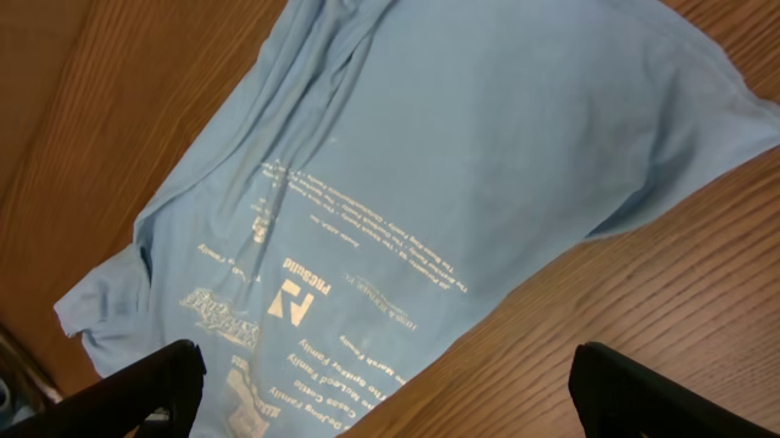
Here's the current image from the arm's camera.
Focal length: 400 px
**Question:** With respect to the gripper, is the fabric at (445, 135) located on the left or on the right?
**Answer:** Going by the photo, right.

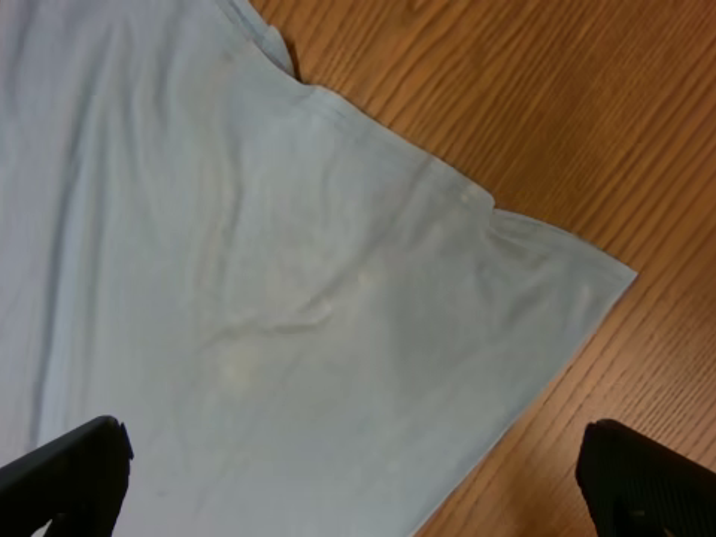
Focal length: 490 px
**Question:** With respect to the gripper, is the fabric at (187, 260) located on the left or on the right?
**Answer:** Going by the photo, left.

